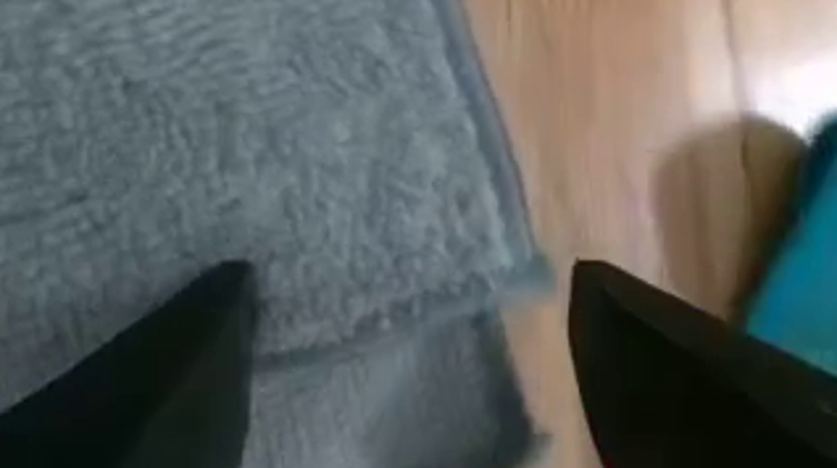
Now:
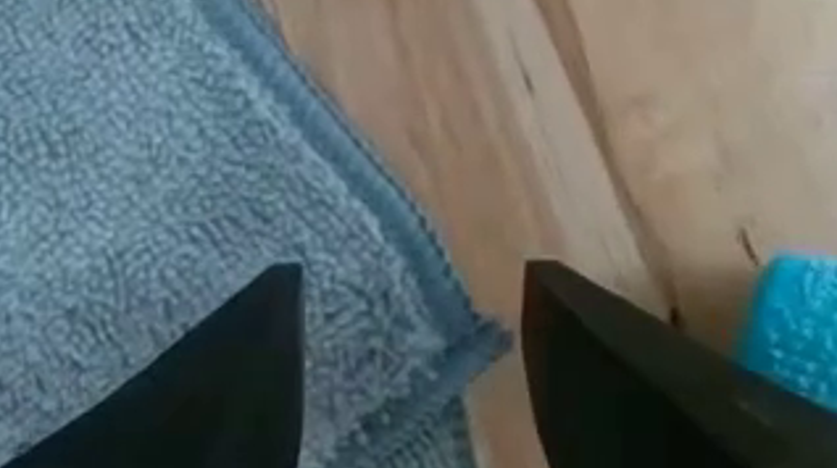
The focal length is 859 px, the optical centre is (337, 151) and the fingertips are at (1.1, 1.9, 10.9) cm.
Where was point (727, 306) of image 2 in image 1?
[792, 154]
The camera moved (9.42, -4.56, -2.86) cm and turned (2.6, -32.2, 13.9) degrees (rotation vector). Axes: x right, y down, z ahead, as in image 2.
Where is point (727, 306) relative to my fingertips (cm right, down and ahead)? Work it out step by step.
In image 1: (792, 154)
Lens distortion: small
Without the rotation = (792, 154) rotated by (-2.6, 32.2, -13.9) degrees = (1797, -71)
Shift in x = 1797 - 727 = 1070 px
Pixels from centre = 1797 - 337 = 1460 px
Depth = (focal length * move right - pixels from centre * move ahead) / shift = (859 * 9.42 - 1460 * (-2.86)) / 1070 = (8091.78 - (-4175.6)) / 1070 = 12267.38 / 1070 = 11.5 cm
Right of the camera = (x - centre x) * depth / focal length = (727 - 337) * 11.5 / 859 = 5.2 cm
Down from the camera = (y - centre y) * depth / focal length = (306 - 151) * 11.5 / 859 = 2.1 cm
Offset = (right, down, depth) - fingertips = (5.2, 2.1, 11.5) - (1.1, 1.9, 10.9) = (4.1, 0.2, 0.6) cm
Is that point where the fingertips would close? maybe
